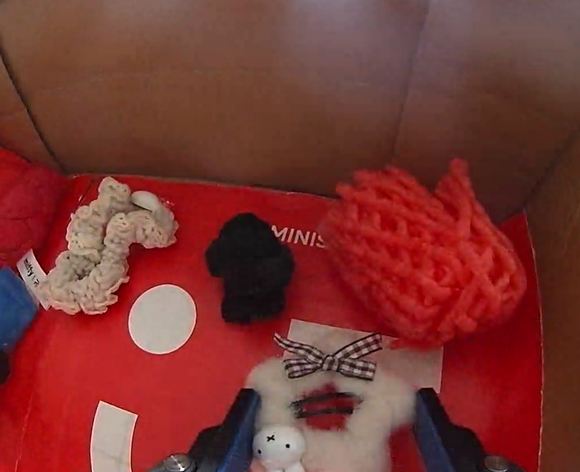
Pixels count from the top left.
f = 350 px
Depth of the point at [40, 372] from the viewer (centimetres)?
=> The depth is 13 cm.
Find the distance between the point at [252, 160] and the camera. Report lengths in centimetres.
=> Roughly 16 cm.
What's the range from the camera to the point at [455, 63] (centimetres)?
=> It's 10 cm away.
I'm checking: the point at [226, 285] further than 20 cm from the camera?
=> no
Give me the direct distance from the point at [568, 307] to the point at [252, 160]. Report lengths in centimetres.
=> Around 14 cm, point to point.
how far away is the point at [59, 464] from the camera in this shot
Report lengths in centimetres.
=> Its depth is about 10 cm.
